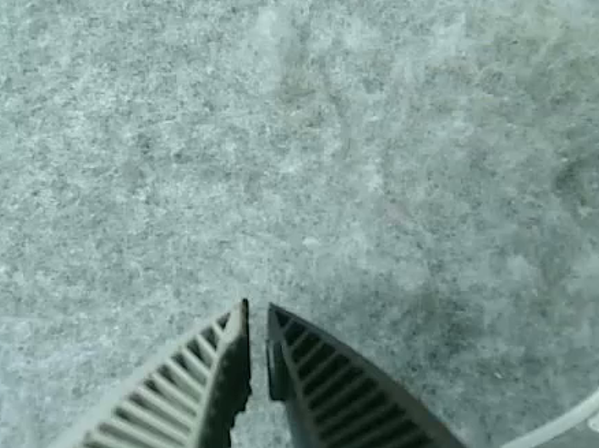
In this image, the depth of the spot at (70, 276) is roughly 6.9 in.
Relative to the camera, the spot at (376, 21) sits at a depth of 7.2 in.
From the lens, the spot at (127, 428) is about 3.8 in away.
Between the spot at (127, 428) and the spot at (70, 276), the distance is 3.5 in.
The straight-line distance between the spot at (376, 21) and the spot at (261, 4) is 1.4 in.
